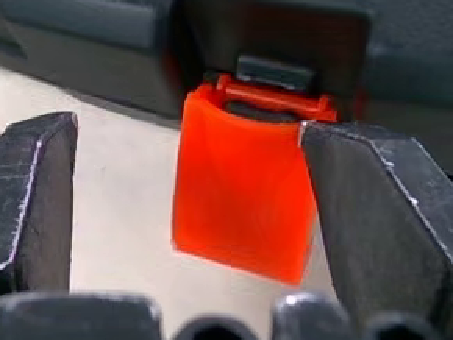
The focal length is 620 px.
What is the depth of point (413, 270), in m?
0.070
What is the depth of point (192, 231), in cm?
12.6
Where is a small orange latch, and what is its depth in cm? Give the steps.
Position in the image: (244, 206)
Endpoints: (228, 264), (265, 88)
Apparent size = √((265 − 228)² + (264 − 88)²) = 180 px
Real size ≈ 3.6 cm
Depth = focal length × real size / apparent size = 620 × 3.6 / 180 = 12.4 cm
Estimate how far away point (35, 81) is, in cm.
18.1
